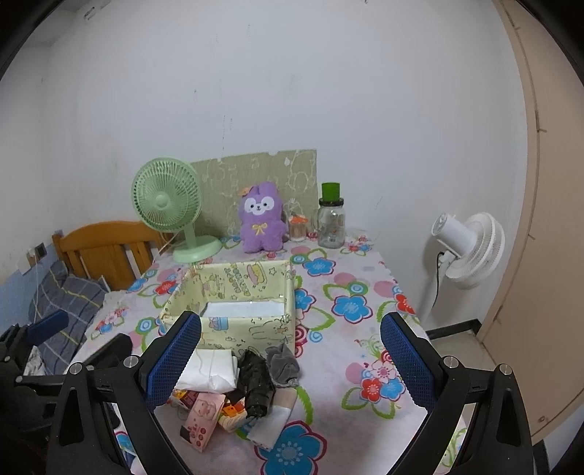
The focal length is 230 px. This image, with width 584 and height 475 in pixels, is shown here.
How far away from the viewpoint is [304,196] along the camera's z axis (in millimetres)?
734

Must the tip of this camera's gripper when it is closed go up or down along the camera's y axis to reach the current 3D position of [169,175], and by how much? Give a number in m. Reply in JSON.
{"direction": "up", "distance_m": 0.227}

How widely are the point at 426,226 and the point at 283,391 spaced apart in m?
0.791

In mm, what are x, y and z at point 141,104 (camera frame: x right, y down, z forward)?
(-552, -542, 566)

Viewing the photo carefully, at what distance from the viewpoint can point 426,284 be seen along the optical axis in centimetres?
87.8

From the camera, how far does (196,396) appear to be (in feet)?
0.760

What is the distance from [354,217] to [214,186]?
0.497 meters

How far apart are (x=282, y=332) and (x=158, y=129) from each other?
30.95 inches

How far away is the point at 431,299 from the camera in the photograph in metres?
0.765

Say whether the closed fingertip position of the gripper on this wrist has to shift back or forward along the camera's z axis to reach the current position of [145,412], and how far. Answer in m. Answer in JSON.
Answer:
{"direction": "back", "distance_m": 0.088}

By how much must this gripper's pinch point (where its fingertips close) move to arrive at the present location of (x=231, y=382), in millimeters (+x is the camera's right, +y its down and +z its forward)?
(-72, 123, 102)

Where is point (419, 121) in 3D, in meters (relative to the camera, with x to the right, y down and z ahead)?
(0.448, -0.447, 0.594)

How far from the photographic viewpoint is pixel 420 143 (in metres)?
0.627

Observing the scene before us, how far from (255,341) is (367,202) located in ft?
2.025

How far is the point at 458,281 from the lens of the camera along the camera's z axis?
0.595 m

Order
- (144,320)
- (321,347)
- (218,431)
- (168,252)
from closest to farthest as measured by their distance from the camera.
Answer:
(218,431)
(321,347)
(144,320)
(168,252)

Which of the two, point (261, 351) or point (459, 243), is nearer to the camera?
point (261, 351)

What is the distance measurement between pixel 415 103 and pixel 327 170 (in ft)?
1.370

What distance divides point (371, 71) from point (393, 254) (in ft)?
2.232

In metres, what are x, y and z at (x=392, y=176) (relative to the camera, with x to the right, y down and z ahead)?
(0.352, -0.254, 0.690)

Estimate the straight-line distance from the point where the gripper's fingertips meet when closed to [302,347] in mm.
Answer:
246

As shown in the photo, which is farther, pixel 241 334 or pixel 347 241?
pixel 347 241

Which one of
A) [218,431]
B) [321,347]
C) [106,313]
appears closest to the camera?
[218,431]

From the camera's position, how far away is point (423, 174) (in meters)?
0.676

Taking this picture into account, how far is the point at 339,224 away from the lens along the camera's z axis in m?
0.626

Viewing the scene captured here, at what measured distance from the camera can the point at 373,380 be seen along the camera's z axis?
0.268 meters

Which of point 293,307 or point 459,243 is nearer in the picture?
point 293,307
